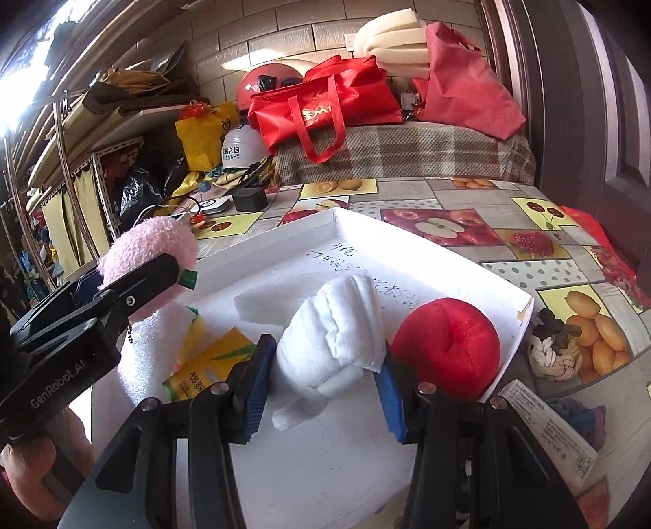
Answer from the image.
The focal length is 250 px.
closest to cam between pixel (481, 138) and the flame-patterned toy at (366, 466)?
Can't see any flame-patterned toy
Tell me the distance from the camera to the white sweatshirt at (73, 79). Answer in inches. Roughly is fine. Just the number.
White sweatshirt not found
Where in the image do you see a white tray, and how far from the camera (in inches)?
(422, 259), 9 in
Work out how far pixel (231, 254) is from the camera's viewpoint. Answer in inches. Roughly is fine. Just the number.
10
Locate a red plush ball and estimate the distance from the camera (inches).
(447, 346), 5 in
